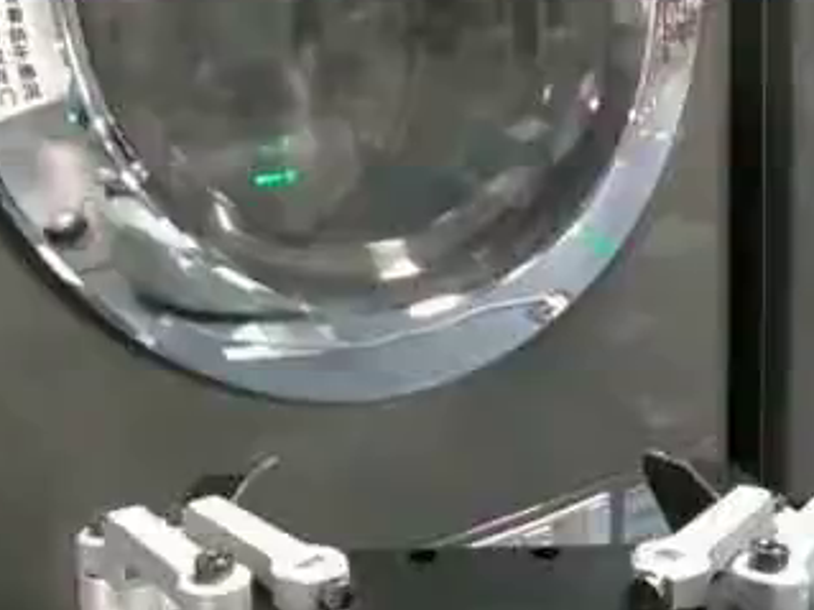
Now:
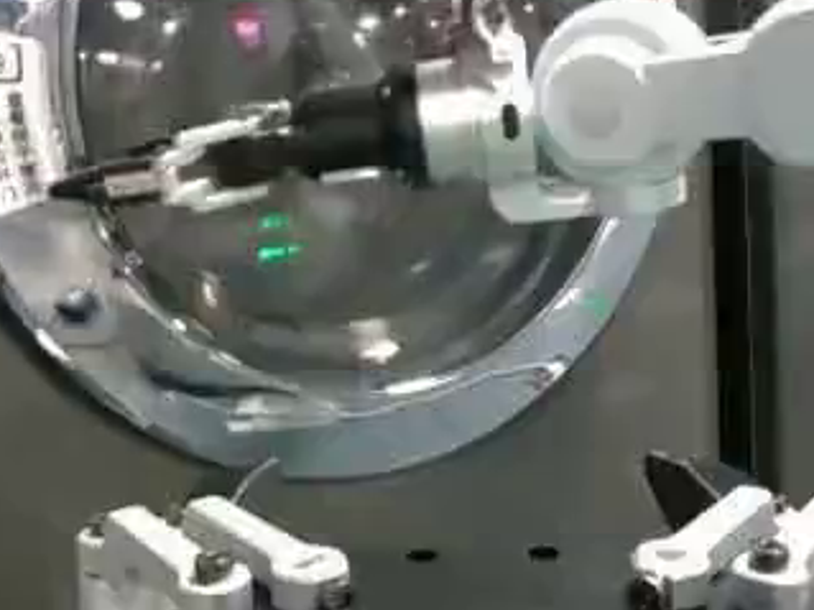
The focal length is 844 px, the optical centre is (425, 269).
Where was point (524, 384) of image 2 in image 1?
[525, 316]
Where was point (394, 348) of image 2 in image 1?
[412, 268]
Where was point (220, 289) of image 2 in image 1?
[229, 207]
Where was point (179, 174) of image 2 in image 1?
moved
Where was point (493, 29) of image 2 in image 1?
moved
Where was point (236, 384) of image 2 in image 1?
[238, 309]
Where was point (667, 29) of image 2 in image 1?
moved
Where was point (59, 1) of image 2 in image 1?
out of view
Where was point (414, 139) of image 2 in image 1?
moved
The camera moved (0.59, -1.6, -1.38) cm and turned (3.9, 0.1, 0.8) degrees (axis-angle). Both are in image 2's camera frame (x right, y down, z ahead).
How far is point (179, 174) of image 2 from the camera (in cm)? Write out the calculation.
Same point in image 1: it moved, so can't triangulate
Estimated depth: about 41.3 cm
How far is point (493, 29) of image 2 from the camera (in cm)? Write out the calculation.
Same point in image 1: it moved, so can't triangulate
Estimated depth: about 42.6 cm
